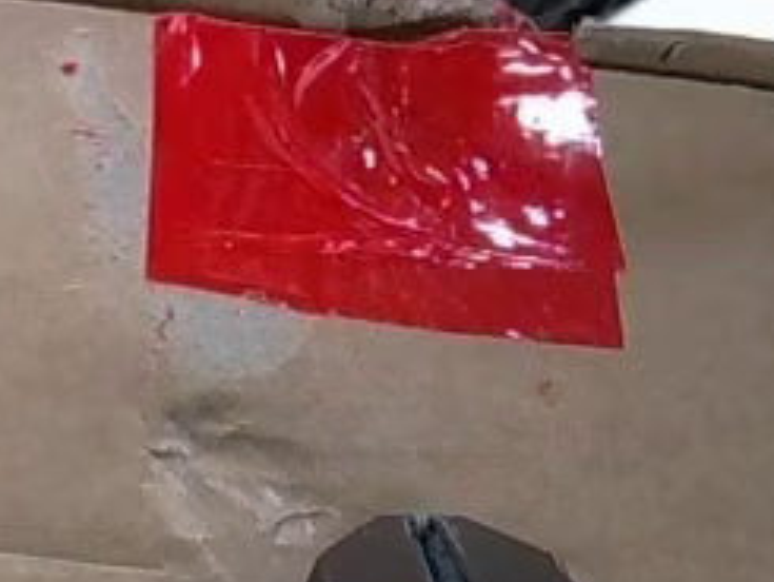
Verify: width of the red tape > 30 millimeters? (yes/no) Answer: yes
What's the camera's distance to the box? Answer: roughly 105 millimeters
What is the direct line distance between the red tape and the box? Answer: roughly 39 millimeters
